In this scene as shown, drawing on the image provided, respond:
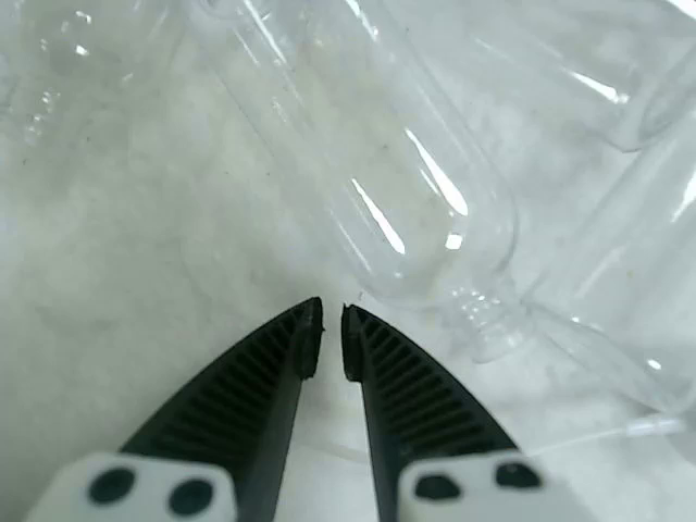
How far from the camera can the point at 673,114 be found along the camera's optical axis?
14.7cm

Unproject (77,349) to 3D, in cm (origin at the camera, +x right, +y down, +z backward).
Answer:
(-7.9, 2.5, -14.1)

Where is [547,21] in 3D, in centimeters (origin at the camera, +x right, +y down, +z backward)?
(5.9, -7.3, -15.0)

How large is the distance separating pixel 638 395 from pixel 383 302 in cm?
7.7

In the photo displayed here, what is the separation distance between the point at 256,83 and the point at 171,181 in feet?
0.127

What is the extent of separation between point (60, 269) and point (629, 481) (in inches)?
6.82

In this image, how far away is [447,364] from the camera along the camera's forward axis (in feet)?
0.463

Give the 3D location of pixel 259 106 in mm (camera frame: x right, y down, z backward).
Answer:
(-29, -46, -147)

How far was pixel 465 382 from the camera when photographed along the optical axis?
14.1cm

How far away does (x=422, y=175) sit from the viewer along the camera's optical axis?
0.476 feet

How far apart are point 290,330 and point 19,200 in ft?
0.302

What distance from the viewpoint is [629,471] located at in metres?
0.138

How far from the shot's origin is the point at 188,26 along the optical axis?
14.9 cm

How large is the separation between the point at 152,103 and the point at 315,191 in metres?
0.056

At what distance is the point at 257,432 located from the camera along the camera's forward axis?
8.7 cm

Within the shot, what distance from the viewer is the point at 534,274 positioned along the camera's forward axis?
143 mm

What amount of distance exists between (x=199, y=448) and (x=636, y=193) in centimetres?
13.6

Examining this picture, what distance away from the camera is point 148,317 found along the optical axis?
0.465 feet
